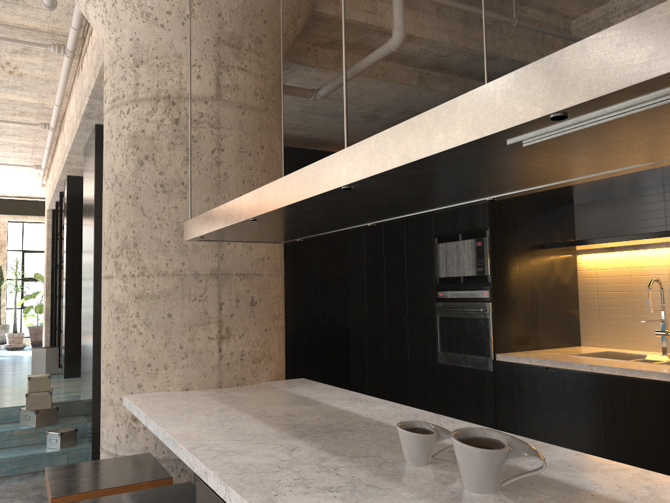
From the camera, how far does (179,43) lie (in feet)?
10.3

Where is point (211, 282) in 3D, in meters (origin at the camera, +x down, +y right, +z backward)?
(0.16, -0.66, -3.07)

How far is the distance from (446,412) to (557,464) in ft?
11.2

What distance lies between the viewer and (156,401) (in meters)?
2.71

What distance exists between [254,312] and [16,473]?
10.0 ft

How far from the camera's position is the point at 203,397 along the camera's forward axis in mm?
2809

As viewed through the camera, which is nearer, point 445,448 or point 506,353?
point 445,448

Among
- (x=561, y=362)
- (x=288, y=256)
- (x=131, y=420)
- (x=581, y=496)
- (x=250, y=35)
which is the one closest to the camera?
(x=581, y=496)

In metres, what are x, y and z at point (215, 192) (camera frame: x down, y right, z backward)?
(-0.32, -0.64, -3.12)

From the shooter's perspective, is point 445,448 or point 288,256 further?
point 288,256

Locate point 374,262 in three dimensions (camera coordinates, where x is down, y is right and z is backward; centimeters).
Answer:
(12, 41, -596)

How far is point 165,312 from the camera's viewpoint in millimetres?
3029

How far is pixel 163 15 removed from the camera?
3.13 m

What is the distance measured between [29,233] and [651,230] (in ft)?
40.4

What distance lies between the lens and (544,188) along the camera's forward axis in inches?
59.9

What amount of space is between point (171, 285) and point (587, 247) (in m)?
3.35

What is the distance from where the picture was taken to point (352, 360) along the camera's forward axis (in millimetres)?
6313

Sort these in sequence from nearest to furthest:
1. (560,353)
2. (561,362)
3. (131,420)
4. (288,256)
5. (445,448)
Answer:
(445,448), (131,420), (561,362), (560,353), (288,256)

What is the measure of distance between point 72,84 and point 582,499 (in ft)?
19.7

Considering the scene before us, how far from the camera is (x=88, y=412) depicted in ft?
17.6

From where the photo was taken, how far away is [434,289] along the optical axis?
16.8ft

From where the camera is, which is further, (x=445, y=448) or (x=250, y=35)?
(x=250, y=35)

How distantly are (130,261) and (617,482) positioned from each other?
2.50 meters
